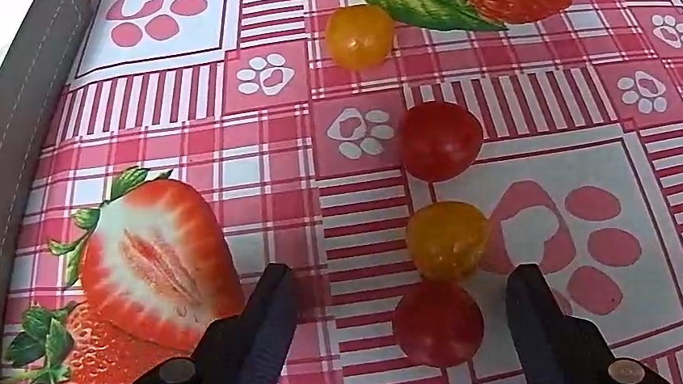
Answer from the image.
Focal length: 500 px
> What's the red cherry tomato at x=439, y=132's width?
2.2 cm
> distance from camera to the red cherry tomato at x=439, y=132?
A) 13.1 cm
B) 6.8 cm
A
